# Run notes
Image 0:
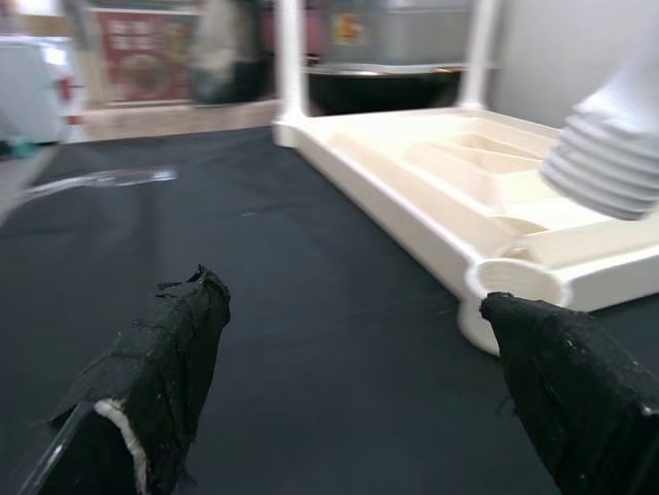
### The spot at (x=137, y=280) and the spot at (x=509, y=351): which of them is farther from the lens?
The spot at (x=137, y=280).

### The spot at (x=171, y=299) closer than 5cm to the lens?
No.

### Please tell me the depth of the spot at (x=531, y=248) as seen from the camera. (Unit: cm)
~29.0cm.

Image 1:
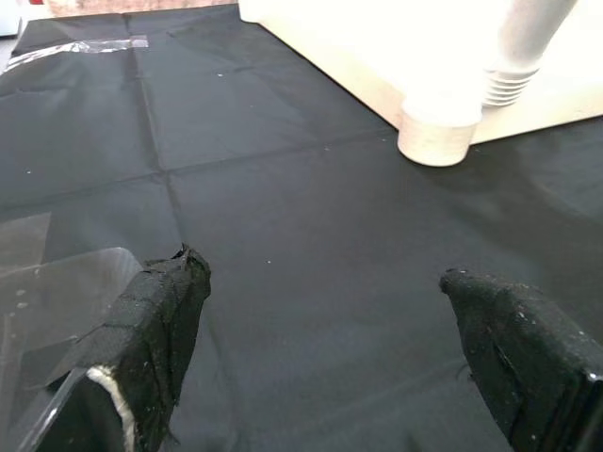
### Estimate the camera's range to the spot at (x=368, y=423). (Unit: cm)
~15.8cm.

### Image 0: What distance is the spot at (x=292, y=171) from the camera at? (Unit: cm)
~54.7cm.

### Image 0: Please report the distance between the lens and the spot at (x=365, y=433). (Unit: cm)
~20.5cm.

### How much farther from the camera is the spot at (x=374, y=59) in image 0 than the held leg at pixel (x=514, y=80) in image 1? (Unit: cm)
52.3cm.

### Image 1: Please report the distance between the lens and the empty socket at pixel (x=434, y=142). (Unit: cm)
~28.9cm.

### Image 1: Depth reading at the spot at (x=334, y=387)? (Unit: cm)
~17.0cm.

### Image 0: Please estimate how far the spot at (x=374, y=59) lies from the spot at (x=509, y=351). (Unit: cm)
~80.8cm.

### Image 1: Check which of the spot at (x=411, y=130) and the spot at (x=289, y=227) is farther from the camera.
The spot at (x=411, y=130).

